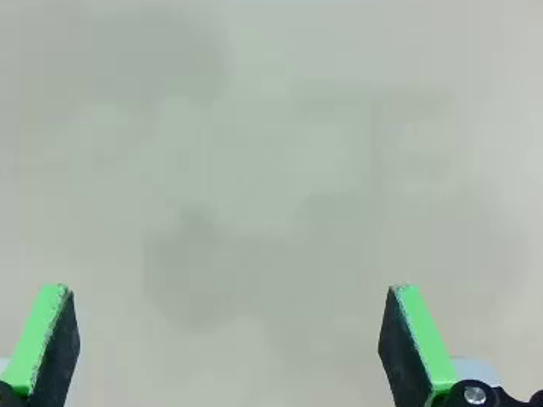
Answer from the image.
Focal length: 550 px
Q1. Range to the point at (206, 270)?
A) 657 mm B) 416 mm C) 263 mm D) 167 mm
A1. C

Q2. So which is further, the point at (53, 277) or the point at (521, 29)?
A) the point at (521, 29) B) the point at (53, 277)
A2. A

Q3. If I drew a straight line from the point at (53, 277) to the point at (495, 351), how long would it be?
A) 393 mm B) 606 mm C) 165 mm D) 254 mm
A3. D

